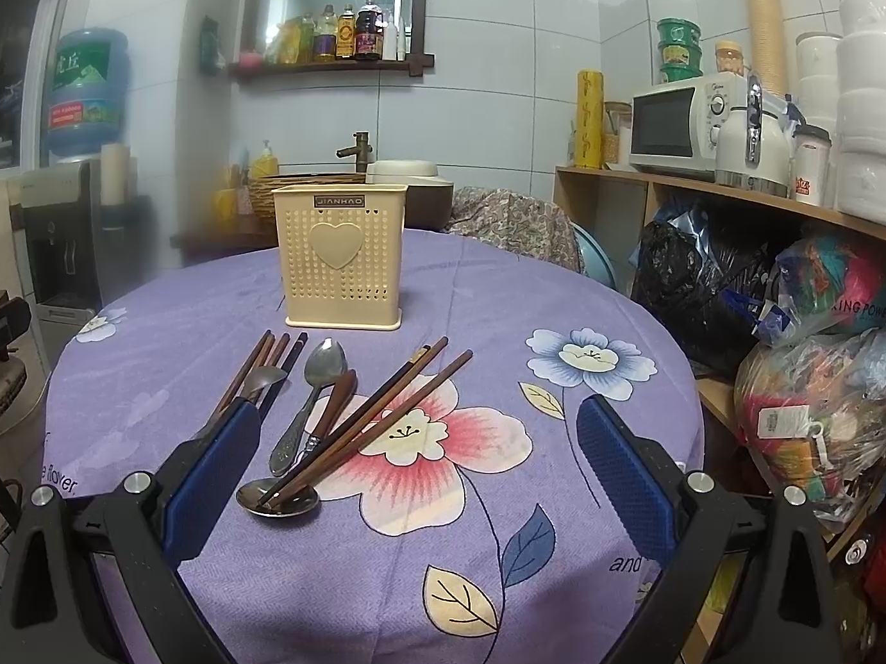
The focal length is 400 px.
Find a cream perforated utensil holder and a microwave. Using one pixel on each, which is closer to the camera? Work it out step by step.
Cream perforated utensil holder: at (339, 236), depth: about 39.8 cm
Microwave: at (677, 120), depth: about 78.3 cm
Compare the depths: 39.8 < 78.3
Closer: cream perforated utensil holder
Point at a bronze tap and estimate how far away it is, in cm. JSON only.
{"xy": [360, 149], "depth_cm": 129.8}
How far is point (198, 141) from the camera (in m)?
1.106
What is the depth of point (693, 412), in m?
0.273
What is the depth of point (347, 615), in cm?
13.0
